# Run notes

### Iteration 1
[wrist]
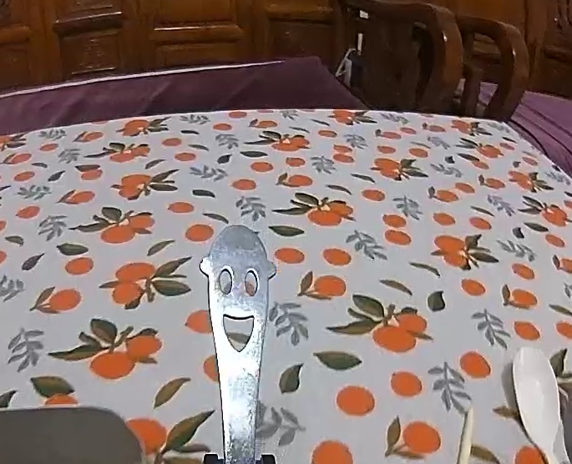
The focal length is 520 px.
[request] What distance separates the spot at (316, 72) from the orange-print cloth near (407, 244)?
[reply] 81.5 centimetres
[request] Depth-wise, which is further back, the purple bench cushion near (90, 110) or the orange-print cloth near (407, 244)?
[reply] The purple bench cushion
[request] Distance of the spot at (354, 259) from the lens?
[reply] 38.0 centimetres
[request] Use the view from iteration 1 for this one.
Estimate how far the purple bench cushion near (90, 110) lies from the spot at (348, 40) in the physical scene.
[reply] 58.6 centimetres
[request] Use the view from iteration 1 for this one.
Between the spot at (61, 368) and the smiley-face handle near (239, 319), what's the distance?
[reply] 19.0 centimetres

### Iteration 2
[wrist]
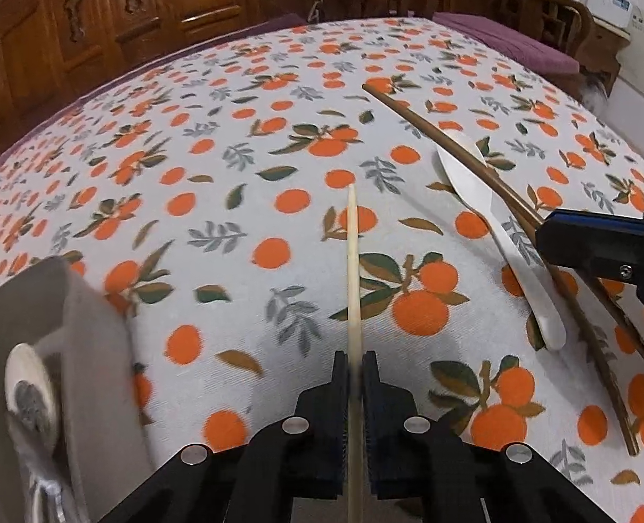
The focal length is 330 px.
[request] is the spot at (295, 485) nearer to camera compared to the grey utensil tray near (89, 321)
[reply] Yes
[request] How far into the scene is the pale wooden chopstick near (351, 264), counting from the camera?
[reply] 16.7 centimetres
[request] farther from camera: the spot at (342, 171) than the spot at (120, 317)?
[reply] Yes
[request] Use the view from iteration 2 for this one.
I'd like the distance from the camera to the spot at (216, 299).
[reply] 16.3 centimetres
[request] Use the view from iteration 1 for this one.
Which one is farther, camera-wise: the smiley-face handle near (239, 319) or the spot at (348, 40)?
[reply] The spot at (348, 40)
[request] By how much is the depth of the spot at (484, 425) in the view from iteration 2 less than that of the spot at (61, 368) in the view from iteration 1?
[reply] 15.7 centimetres
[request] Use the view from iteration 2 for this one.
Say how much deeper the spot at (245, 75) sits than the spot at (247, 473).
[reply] 27.4 centimetres
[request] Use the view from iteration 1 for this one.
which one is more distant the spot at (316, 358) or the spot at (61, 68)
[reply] The spot at (61, 68)
